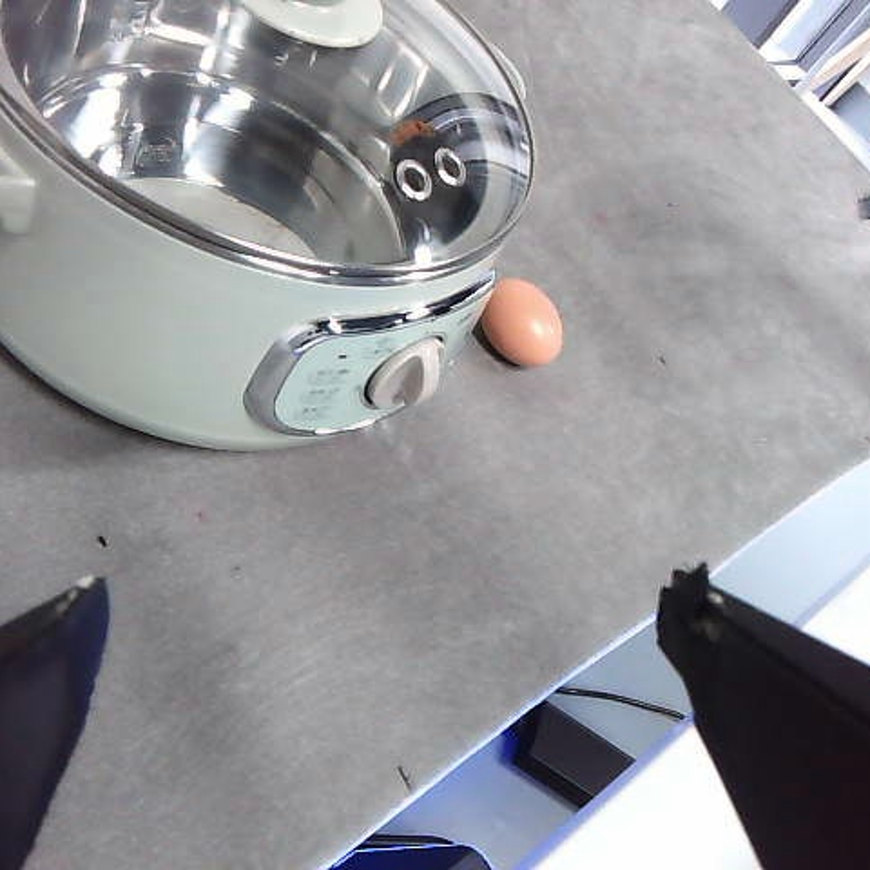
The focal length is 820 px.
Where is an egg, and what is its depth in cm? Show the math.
Position in the image: (522, 321)
Opposite edges: (507, 359), (542, 290)
Apparent span = sqrt((542 - 507)^2 + (359 - 290)^2) = 77 px
True span: about 4.8 cm
Distance = focal length * true span / apparent span = 820 * 4.8 / 77 = 51.1 cm
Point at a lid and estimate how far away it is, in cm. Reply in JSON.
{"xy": [258, 127], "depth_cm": 44.0}
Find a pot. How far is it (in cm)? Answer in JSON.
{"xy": [140, 327], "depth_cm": 29.8}
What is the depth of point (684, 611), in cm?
12.6
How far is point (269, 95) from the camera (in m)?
0.427
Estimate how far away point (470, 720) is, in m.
0.366
